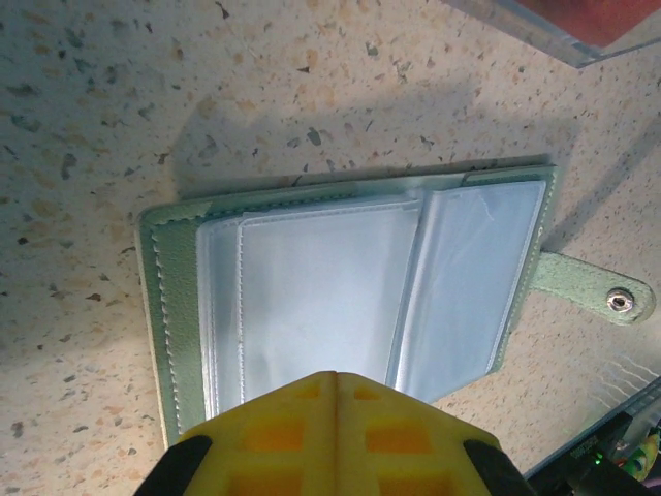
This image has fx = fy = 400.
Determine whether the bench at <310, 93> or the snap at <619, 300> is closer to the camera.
Going with the bench.
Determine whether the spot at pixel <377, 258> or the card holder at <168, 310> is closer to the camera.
Going with the card holder at <168, 310>.
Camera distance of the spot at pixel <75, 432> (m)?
The depth is 0.099 metres.
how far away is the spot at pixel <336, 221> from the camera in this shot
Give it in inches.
I'd estimate 4.3 inches.
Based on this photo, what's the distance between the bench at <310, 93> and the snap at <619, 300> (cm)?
About 16.2 centimetres apart.
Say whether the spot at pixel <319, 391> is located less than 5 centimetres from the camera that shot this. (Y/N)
N
